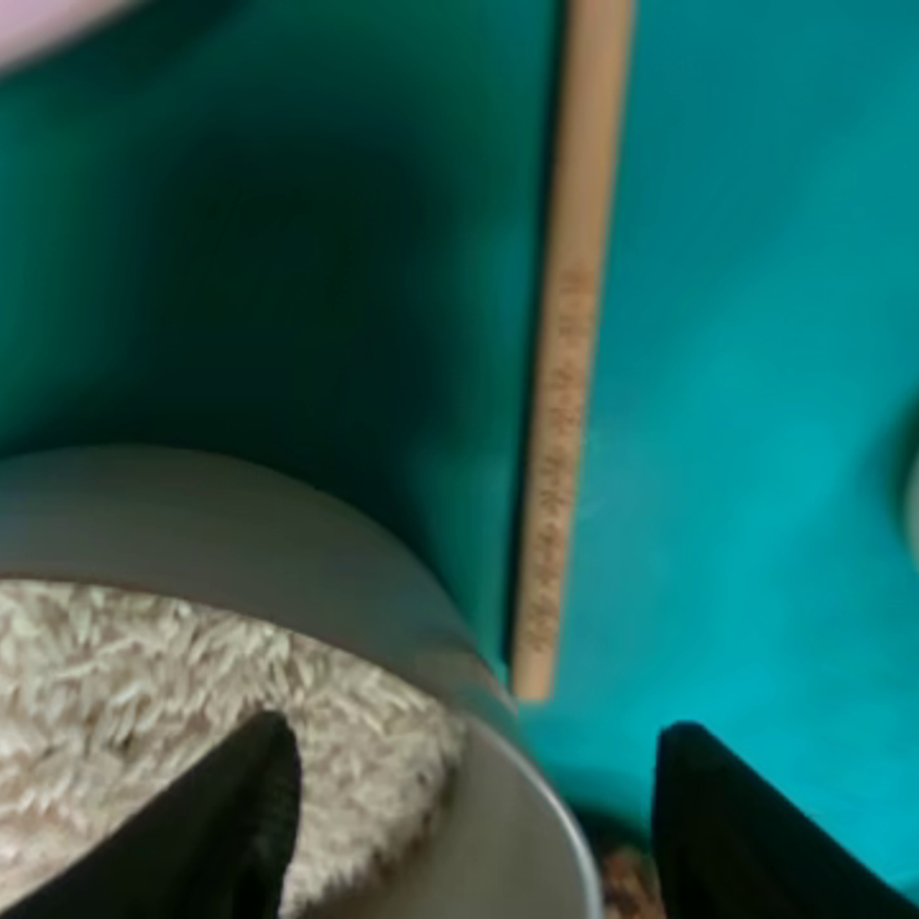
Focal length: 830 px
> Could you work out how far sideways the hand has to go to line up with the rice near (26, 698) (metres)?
For the rice near (26, 698): 0.066 metres left.
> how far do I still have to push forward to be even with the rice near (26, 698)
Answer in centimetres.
Approximately 2.3 centimetres.
